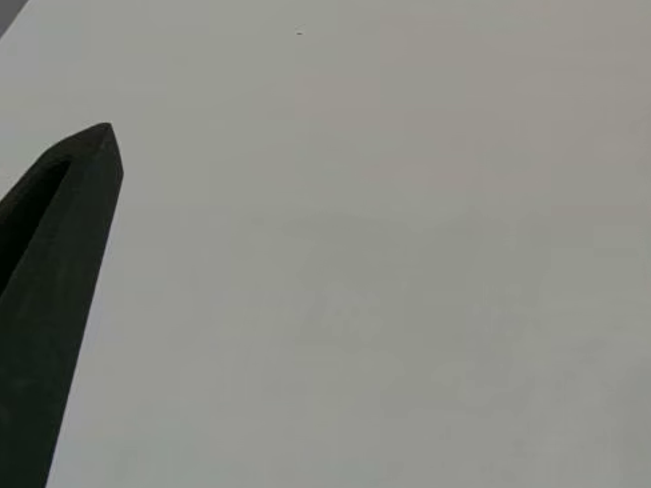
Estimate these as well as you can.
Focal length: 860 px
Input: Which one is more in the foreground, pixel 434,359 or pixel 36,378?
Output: Pixel 36,378.
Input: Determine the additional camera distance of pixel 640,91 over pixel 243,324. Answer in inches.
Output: 4.7in.
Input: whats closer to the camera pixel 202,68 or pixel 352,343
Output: Pixel 352,343.
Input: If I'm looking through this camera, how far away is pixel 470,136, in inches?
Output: 17.5in.
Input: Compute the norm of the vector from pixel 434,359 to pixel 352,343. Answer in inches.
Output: 1.3in.
